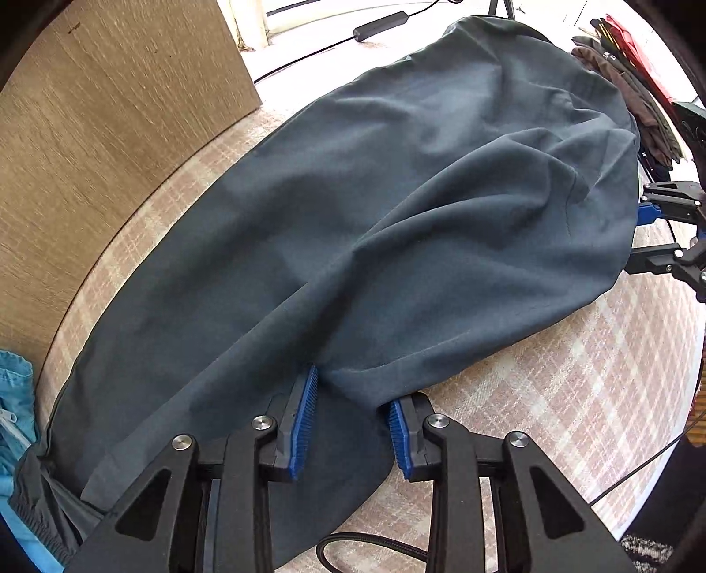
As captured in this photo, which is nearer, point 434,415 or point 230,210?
point 434,415

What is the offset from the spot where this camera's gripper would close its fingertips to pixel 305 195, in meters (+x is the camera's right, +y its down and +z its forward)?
(-0.023, -0.087, 0.000)

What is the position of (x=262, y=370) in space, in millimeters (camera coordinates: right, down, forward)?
(-38, 32, 113)

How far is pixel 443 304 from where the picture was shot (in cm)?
11.6

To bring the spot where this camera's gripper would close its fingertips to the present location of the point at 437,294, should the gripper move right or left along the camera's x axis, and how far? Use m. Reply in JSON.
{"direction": "right", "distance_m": 0.039}

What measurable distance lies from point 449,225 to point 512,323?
0.055m

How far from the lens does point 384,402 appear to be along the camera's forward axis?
0.104 m

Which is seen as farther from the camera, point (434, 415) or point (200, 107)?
point (200, 107)

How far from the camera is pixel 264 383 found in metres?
0.114

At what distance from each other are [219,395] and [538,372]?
6.73 inches

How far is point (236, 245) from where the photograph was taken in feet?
0.419

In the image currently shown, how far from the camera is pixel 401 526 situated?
10.9 centimetres

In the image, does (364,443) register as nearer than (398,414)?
No

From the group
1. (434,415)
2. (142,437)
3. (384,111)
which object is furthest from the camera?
(384,111)

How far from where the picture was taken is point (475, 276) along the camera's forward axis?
117mm

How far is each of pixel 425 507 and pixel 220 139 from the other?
272 millimetres

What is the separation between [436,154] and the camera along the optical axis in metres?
0.138

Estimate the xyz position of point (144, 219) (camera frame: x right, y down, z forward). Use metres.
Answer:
(-0.148, -0.056, 0.149)

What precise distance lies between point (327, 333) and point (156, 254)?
0.373 feet

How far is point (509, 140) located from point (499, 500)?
0.594ft

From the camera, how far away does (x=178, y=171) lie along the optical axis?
15.5 centimetres

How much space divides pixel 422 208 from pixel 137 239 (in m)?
0.186

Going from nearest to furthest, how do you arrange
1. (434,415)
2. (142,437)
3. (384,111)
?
1. (434,415)
2. (142,437)
3. (384,111)

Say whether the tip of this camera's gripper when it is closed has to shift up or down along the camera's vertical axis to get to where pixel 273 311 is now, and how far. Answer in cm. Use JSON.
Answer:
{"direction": "up", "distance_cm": 2.9}

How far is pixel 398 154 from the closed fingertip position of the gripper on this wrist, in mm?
120

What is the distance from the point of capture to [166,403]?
0.114 metres

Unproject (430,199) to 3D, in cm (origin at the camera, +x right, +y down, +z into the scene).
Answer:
(4.0, -4.9, 12.6)
